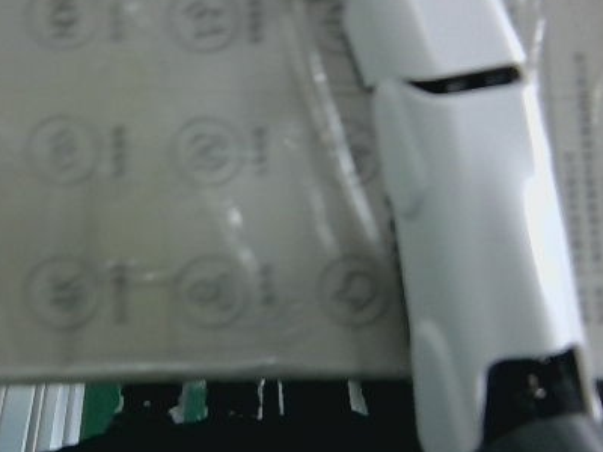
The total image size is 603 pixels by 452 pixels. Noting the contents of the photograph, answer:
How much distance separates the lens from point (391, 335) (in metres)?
0.100

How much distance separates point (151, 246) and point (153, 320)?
10 millimetres

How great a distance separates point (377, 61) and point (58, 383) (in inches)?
2.47

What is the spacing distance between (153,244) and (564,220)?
67 millimetres

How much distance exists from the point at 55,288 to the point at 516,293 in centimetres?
6.0

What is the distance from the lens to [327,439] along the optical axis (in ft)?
0.337

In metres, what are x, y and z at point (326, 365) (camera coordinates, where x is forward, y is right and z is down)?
(0.098, 0.003, 0.019)

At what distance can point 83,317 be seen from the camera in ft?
0.314

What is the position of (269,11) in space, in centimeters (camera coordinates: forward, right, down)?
(10.3, -0.5, -3.2)

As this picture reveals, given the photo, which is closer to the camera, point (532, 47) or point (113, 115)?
point (113, 115)

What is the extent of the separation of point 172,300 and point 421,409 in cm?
3.6

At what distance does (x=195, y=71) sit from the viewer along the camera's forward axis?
101mm

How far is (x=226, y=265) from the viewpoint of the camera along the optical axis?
98 millimetres

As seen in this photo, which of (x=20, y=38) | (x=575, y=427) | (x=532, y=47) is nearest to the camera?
(x=575, y=427)

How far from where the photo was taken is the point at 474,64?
9.1 cm

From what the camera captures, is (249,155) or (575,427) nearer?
(575,427)

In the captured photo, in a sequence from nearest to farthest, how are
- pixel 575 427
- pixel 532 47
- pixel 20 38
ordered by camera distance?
pixel 575 427 → pixel 20 38 → pixel 532 47

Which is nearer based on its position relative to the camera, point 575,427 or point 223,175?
point 575,427

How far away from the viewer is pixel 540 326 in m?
0.083

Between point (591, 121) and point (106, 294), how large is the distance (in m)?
0.083

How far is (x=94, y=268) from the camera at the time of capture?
0.316 feet

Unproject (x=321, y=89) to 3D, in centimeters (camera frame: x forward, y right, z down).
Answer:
(10.2, 0.3, -2.0)

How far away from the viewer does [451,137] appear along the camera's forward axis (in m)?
0.087
